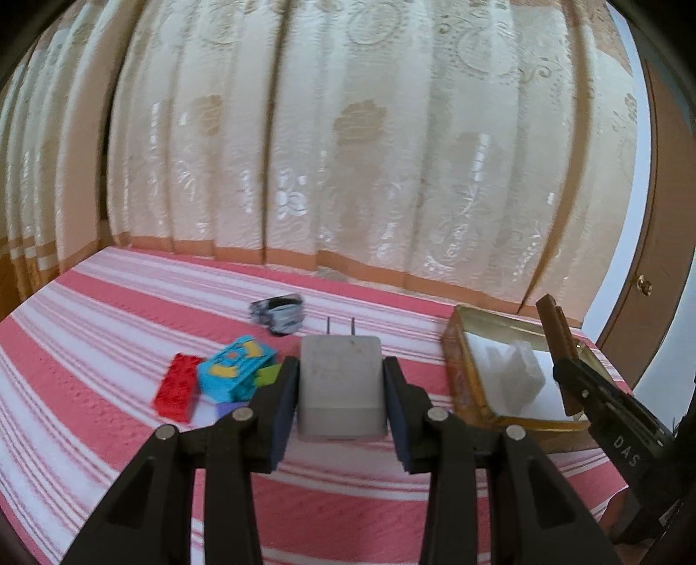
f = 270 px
What distance is the cream curtain near (349, 153) from the camera at, in centimeters?
37.4
Check whether the distance from the camera to the surface at (161, 266) is below 20 centimetres. Answer yes or no.
No
In this image, is the grey-white charger plug near (341, 391) over 4.3 centimetres away from the camera? Answer yes or no.
Yes
In this picture, how far from the camera is the red brick near (175, 387), in centimeters?
17.9
